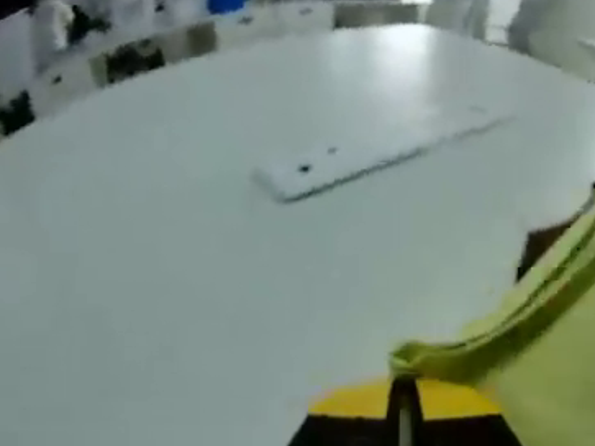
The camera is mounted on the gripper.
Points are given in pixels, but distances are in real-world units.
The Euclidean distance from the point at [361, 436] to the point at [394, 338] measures 7.6 centimeters.
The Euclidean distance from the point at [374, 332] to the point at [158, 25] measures 213.8 centimeters.
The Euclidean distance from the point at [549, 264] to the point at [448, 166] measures 12.6 centimeters.
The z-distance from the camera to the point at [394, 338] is 14.4 centimeters.
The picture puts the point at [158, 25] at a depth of 168.9 centimeters.
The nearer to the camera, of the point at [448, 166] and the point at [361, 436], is the point at [361, 436].
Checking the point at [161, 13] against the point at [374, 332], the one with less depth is the point at [374, 332].
